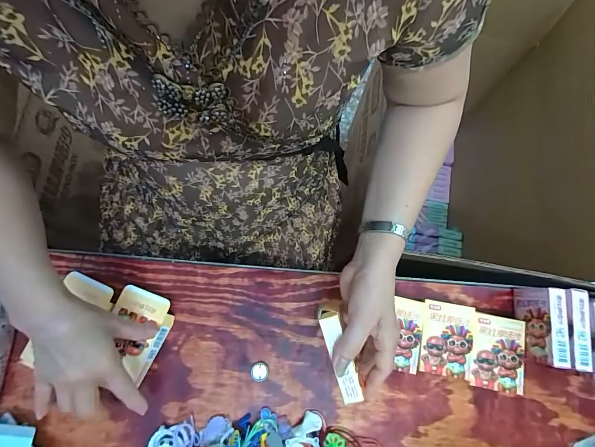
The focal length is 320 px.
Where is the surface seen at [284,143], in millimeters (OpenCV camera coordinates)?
(-11, -67, 271)

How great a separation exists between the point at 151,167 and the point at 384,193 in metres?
0.274

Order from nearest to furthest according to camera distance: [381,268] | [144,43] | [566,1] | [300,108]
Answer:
[144,43]
[300,108]
[381,268]
[566,1]

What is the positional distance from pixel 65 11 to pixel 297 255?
0.378m

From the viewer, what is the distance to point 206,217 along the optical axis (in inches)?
17.67

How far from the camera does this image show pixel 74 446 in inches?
15.87

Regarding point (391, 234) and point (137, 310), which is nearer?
point (391, 234)

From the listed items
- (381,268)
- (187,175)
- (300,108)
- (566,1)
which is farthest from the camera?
(566,1)

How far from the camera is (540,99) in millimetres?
697

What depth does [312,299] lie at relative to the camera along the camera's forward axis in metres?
0.455

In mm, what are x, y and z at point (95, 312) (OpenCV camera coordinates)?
(-224, 98, 355)

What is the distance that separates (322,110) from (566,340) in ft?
1.308

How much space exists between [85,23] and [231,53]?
0.084m

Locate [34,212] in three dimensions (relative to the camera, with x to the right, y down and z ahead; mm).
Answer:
(-284, -12, 345)

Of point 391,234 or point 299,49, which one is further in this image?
point 391,234

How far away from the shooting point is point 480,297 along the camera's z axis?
455 mm

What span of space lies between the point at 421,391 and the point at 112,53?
19.25 inches

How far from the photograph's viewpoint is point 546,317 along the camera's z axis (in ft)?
1.294

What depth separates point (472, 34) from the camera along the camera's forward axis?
0.871 feet

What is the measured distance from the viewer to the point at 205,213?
439 mm

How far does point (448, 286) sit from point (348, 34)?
1.236 feet

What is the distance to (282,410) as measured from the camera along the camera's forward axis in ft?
1.371

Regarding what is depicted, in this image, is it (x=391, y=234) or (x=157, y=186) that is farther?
(x=157, y=186)
